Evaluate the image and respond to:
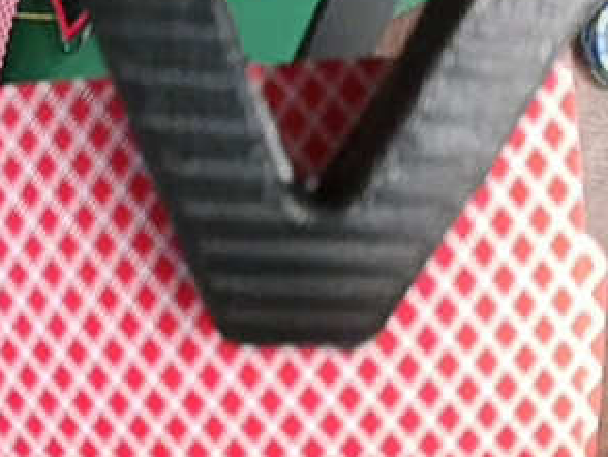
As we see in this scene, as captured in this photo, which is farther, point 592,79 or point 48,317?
point 592,79

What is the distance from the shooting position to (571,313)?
0.062 metres

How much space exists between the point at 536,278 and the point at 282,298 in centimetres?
2.4

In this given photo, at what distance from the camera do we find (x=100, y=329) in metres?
0.064

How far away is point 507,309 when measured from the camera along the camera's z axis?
6.3 centimetres

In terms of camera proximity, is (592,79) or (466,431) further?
(592,79)

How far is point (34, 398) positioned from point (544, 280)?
0.167ft

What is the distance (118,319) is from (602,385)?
280mm

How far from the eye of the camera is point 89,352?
0.064 metres

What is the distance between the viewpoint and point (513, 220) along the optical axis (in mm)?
62

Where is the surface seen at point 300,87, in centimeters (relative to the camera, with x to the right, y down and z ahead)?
(0.0, -1.3, 6.6)

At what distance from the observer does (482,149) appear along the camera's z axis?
0.055 metres

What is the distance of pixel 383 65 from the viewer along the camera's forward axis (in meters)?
0.066

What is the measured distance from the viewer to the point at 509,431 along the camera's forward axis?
0.064 meters

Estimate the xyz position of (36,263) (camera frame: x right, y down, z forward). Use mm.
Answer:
(-26, 4, 64)

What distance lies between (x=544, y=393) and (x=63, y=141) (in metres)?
0.052

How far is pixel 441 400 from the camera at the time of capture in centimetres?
6.3

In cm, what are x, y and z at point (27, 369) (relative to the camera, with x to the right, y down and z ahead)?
(-2.7, 1.4, 6.5)

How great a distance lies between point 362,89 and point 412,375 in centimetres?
2.7

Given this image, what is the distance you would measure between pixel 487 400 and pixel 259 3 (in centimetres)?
22.6

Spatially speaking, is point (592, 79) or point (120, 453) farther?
point (592, 79)
